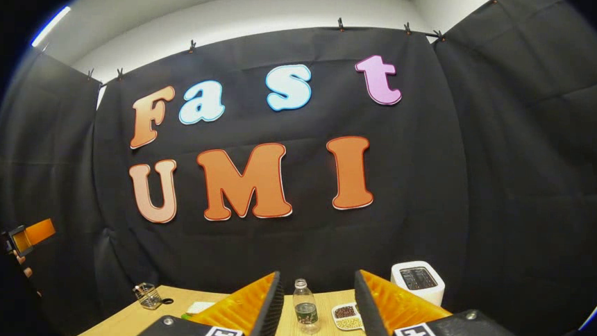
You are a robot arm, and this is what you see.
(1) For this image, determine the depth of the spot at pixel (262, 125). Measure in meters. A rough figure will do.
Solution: 0.84m.
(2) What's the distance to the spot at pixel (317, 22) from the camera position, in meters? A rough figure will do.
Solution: 1.06m.
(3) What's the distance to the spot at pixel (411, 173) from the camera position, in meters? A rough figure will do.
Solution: 0.80m.
